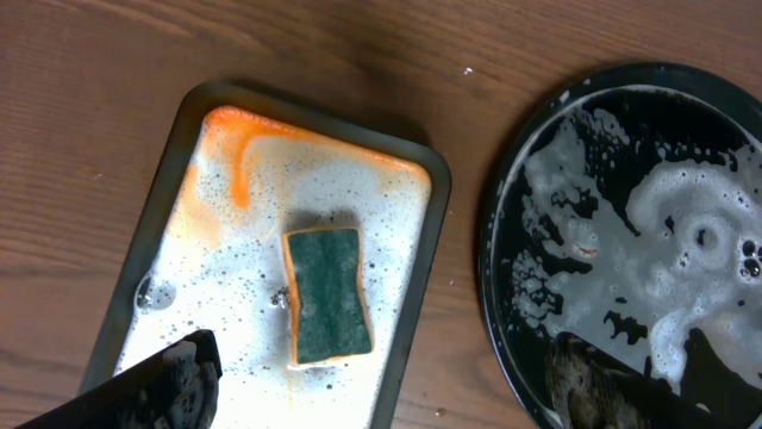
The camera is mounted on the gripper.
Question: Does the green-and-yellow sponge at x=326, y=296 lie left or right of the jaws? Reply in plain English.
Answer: Horizontally, the green-and-yellow sponge at x=326, y=296 is offset from the gripper to the left.

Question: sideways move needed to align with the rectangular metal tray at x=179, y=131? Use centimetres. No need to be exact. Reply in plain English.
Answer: The sideways correction needed to align the end effector with the rectangular metal tray at x=179, y=131 is 14 cm left.

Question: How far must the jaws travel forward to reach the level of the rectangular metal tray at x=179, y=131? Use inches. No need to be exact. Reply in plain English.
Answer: In the gripper's forward direction, the gap from the tips to the rectangular metal tray at x=179, y=131 measures 7 in.

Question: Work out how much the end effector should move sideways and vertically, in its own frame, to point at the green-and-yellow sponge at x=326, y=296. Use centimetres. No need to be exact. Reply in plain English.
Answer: The sideways and vertical offset from the gripper's axis to the green-and-yellow sponge at x=326, y=296 is 4 cm left and 9 cm down.

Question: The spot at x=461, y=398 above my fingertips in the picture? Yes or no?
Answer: No.

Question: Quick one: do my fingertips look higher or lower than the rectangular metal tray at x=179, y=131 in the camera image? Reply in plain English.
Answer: In the camera image, the fingertips appear lower than the rectangular metal tray at x=179, y=131.

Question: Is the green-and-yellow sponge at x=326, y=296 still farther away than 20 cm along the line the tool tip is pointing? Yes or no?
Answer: no

